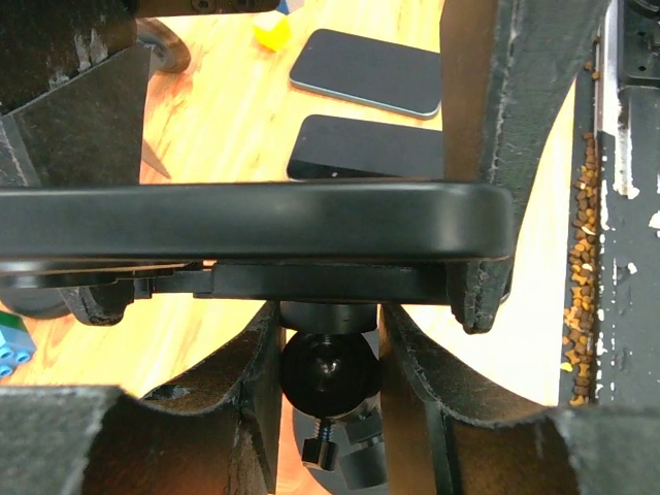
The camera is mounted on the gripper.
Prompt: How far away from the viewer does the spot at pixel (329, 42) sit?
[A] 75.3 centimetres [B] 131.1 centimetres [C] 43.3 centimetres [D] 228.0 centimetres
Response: C

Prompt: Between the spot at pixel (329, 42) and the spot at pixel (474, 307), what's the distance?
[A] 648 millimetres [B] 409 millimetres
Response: B

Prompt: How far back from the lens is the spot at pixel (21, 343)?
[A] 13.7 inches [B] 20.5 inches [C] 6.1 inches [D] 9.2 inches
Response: A

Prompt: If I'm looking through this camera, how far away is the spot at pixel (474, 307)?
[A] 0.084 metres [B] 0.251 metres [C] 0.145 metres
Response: A

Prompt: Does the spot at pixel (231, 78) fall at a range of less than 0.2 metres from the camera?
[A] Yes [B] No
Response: B

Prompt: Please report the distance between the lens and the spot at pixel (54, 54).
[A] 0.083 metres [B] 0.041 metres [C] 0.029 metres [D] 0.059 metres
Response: A

